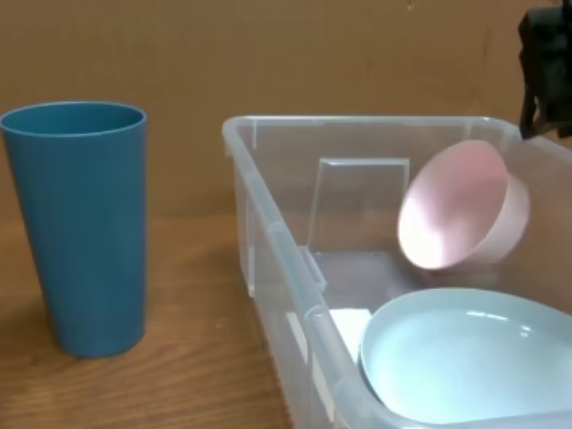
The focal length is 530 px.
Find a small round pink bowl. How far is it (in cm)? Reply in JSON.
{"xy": [464, 215], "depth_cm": 45.6}
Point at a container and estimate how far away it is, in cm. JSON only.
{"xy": [324, 166], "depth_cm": 48.8}
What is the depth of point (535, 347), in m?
0.373
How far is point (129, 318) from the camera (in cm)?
38.0
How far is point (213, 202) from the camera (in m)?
0.613
